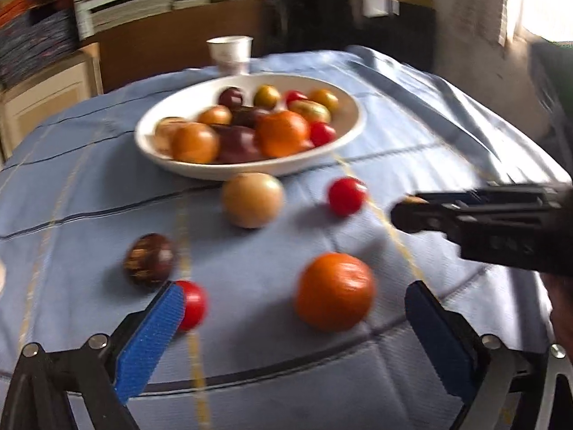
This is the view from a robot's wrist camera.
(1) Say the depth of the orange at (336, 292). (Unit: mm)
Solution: 132mm
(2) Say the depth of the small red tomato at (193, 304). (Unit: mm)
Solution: 140mm
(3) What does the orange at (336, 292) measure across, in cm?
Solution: 4.1cm
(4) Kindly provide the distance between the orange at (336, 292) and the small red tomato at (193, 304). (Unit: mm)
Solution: 79mm
